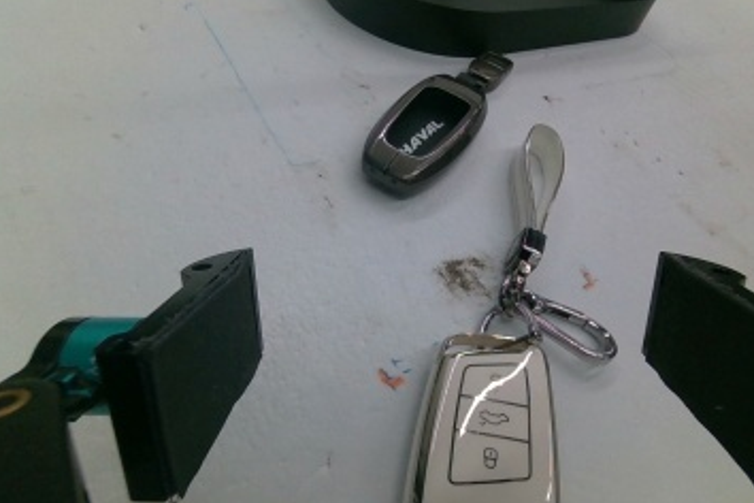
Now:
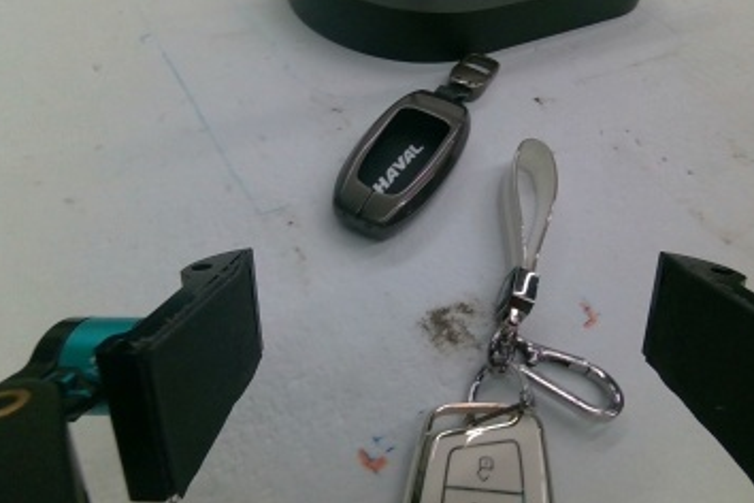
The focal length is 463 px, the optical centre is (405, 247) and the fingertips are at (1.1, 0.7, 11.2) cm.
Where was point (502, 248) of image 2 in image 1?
[511, 217]
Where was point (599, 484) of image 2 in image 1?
[593, 417]
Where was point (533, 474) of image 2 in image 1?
[538, 392]
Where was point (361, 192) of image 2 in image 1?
[388, 152]
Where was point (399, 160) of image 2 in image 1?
[422, 132]
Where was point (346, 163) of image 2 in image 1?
[374, 129]
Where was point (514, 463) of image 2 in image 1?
[521, 381]
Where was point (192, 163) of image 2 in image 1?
[231, 116]
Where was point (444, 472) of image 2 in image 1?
[459, 383]
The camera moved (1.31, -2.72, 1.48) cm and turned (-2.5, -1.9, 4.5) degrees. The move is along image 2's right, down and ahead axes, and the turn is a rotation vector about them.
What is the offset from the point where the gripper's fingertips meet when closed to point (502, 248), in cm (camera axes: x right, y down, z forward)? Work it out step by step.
In image 1: (511, 217)
Lens distortion: small
Without the rotation = (511, 217) rotated by (2.5, 1.9, -4.5) degrees = (524, 187)
Disparity in y = 187 - 248 = -61 px
Pixels from centre = 187 - 247 = -60 px
Depth = (focal length * move down - pixels from centre * move ahead) / disparity = (463 * (-2.72) - (-60) * 1.48) / (-61) = (-1259.36 - (-88.8)) / (-61) = -1170.56 / (-61) = 19.2 cm
Right of the camera = (x - centre x) * depth / focal length = (502 - 405) * 19.2 / 463 = 4.0 cm
Down from the camera = (y - centre y) * depth / focal length = (248 - 247) * 19.2 / 463 = 0.0 cm
Offset = (right, down, depth) - fingertips = (4.0, 0.0, 19.2) - (1.1, 0.7, 11.2) = (2.9, -0.7, 8.0) cm
Between the fingers? no
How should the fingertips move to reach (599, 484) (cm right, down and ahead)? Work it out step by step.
In image 1: (593, 417)
Lens distortion: small
Without the rotation = (593, 417) rotated by (2.5, 1.9, -4.5) degrees = (620, 381)
Disparity in y = 381 - 484 = -103 px
Pixels from centre = 381 - 247 = 134 px
Depth = (focal length * move down - pixels from centre * move ahead) / disparity = (463 * (-2.72) - 134 * 1.48) / (-103) = (-1259.36 - 198.32) / (-103) = -1457.68 / (-103) = 14.2 cm
Right of the camera = (x - centre x) * depth / focal length = (599 - 405) * 14.2 / 463 = 5.9 cm
Down from the camera = (y - centre y) * depth / focal length = (484 - 247) * 14.2 / 463 = 7.3 cm
Offset = (right, down, depth) - fingertips = (5.9, 7.3, 14.2) - (1.1, 0.7, 11.2) = (4.8, 6.6, 3.0) cm
Between the fingers? no
